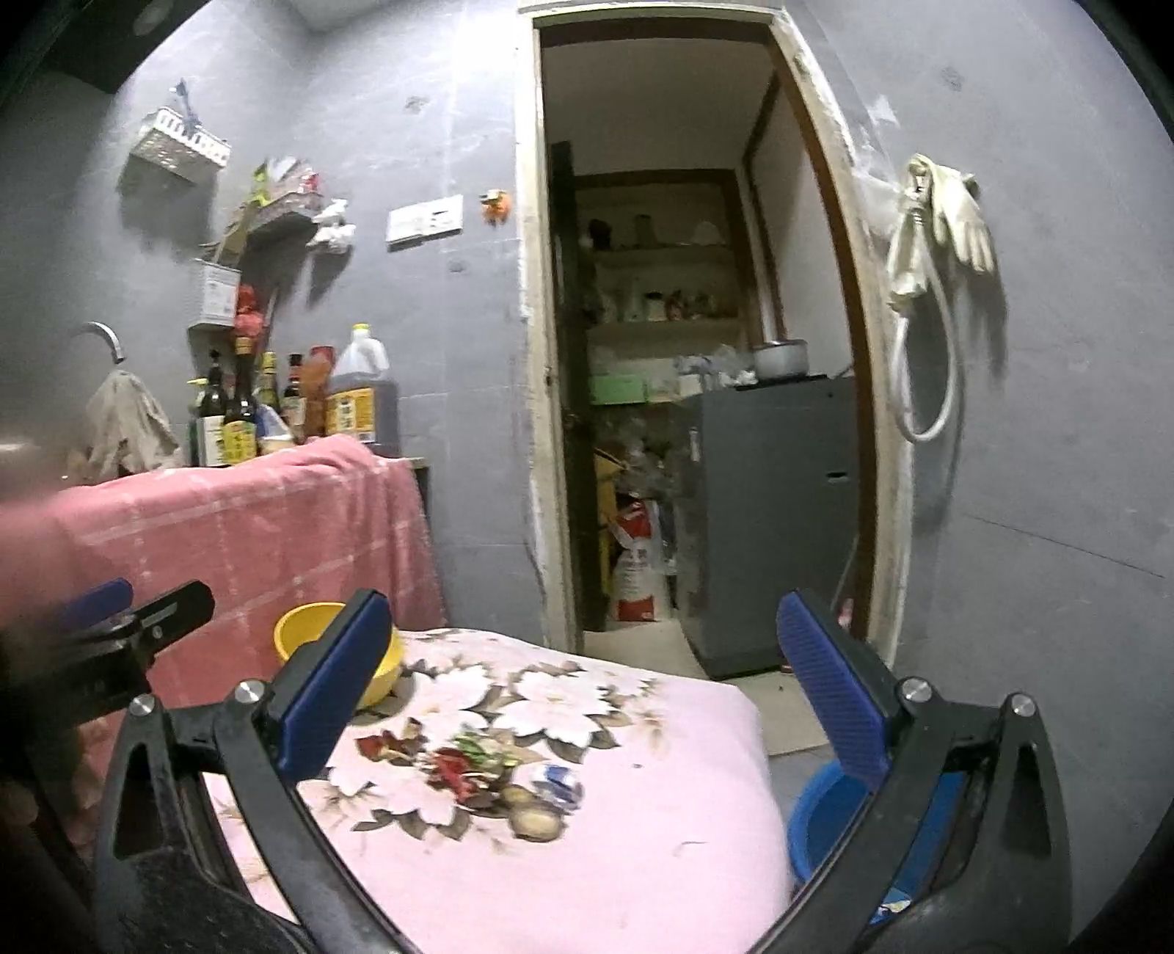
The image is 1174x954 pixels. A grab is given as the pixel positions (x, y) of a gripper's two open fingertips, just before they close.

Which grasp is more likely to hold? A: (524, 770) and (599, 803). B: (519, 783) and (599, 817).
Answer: A

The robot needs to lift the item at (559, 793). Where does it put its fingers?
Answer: [[551, 759], [558, 820]]

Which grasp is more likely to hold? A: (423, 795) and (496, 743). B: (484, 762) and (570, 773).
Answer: A

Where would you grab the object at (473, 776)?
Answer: [[448, 738], [518, 775]]

